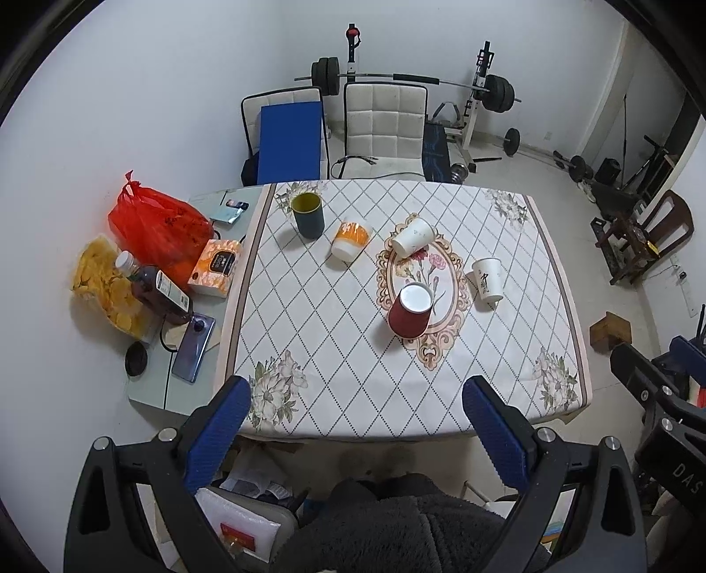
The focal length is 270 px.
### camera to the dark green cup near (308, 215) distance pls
571 mm

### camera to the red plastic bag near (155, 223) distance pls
479 mm

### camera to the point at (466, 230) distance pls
663 mm

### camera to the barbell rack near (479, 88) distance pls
1389 mm

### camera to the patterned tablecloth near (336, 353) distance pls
526 mm

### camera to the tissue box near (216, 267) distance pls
564 mm

